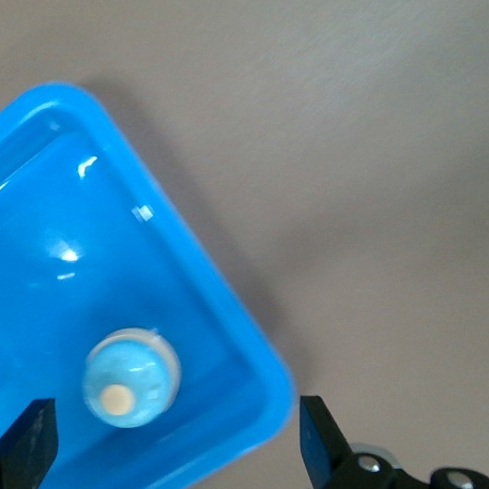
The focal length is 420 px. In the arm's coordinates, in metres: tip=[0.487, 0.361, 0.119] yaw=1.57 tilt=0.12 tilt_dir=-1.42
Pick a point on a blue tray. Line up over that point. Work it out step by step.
Blue tray: at (39, 242)
Where the gripper would land: (209, 316)
Gap right in the image: about -0.118 m
Gap up in the image: about 0.052 m
Image right, in the arm's axes = (cos(yaw), sin(yaw)) = (cos(1.57), sin(1.57)) = (0.001, 1.000)
Image up, in the arm's axes = (-sin(yaw), cos(yaw)) = (-1.000, 0.001)
Move = gap right * image right + gap up * image up = -0.118 * (0.001, 1.000) + 0.052 * (-1.000, 0.001) = (-0.052, -0.118) m
Goal = tip + move = (0.487, 0.361) + (-0.052, -0.118) = (0.435, 0.243) m
Length of the move = sqrt((-0.052)^2 + (-0.118)^2) = 0.129 m
Lined up already (within 0.02 m)? 0.129 >= 0.02, so no
